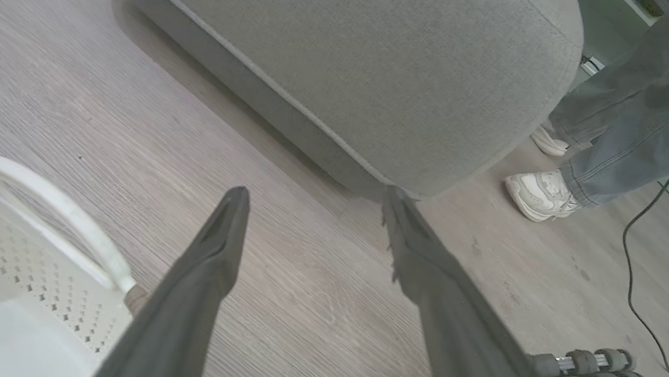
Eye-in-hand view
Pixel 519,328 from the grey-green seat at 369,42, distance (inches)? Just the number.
21.9
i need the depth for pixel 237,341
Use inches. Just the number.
13.9
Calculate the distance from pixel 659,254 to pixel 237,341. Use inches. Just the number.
62.6
